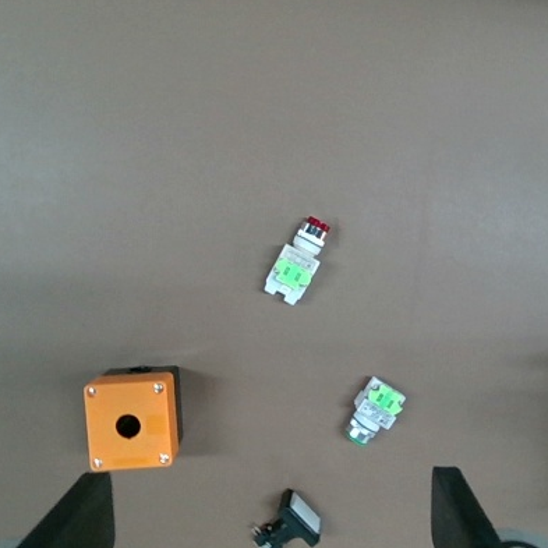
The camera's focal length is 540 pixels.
the orange box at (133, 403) L/R of the gripper: left
the orange box depth estimate: 47 cm
